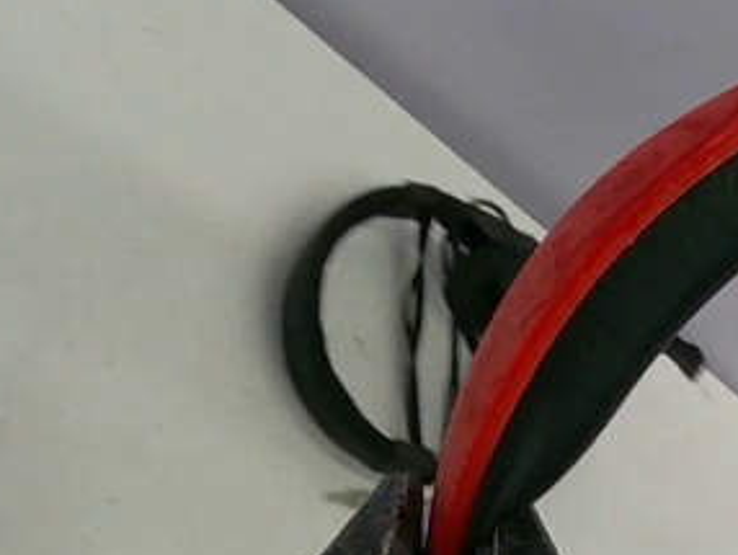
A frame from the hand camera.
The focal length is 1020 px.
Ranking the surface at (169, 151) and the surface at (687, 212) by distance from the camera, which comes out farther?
surface at (169, 151)
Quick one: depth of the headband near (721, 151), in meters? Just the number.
0.106
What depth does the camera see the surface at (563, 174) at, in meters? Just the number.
0.662
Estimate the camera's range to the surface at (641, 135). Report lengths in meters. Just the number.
0.619
